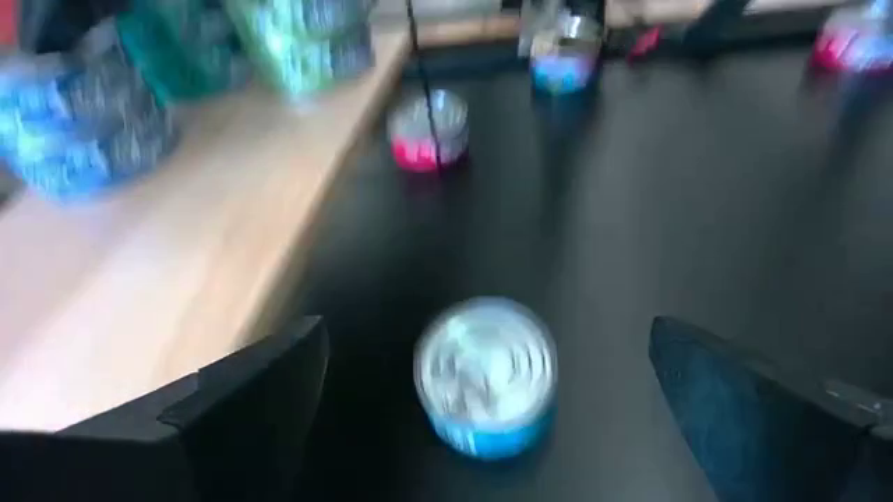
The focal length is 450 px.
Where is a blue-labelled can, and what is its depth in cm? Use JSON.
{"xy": [484, 350], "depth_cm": 27.9}
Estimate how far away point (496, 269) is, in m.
0.363
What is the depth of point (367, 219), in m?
0.430
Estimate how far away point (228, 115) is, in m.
0.293
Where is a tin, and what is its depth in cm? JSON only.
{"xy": [410, 133], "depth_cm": 46.7}
